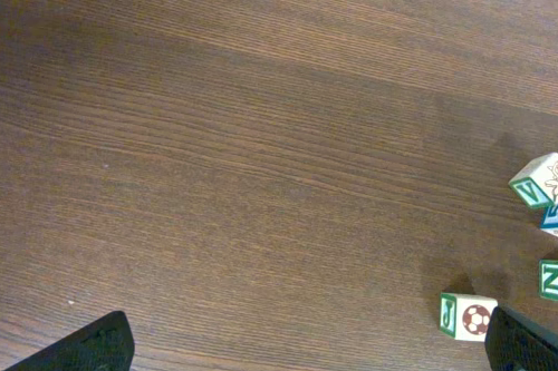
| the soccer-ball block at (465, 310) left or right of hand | right |
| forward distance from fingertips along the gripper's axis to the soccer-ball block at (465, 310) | 12.8 cm |
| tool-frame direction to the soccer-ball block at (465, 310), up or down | down |
